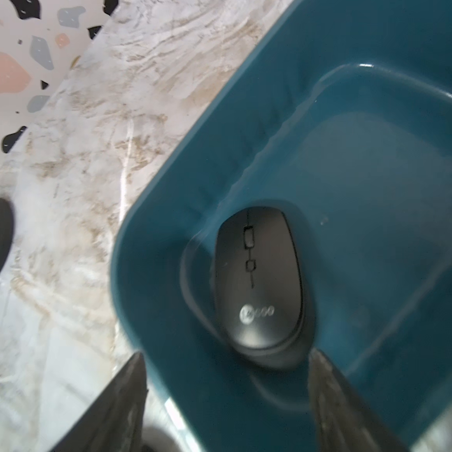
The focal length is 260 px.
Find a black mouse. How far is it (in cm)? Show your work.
Position in the image: (263, 300)
Edges: (215, 305), (303, 277)
Size in the image = sqrt((303 - 215)**2 + (305 - 277)**2) = 92 px
Physical size ~ 5.7 cm
Depth = focal length * physical size / size in the image = 260 * 5.7 / 92 = 16.1 cm
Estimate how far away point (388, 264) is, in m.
0.159
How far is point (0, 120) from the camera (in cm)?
38.1
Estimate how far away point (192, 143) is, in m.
0.158
